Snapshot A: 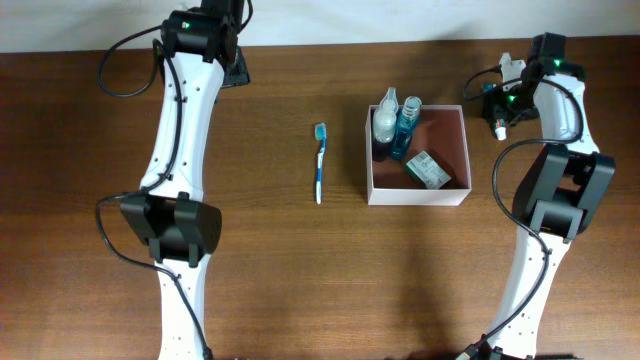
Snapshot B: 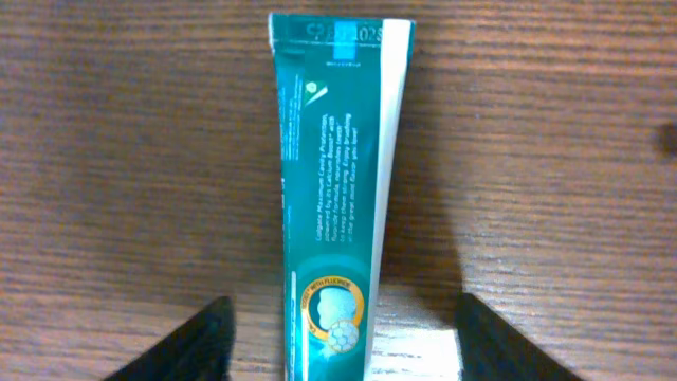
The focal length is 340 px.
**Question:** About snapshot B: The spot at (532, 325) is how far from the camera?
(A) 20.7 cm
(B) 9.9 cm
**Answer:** B

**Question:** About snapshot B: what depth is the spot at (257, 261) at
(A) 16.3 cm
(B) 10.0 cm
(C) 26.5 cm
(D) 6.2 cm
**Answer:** B

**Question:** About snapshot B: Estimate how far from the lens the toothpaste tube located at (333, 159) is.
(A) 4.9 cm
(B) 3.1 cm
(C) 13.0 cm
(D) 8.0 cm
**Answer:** D

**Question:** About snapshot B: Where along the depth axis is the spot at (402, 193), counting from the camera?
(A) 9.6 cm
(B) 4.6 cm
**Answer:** A

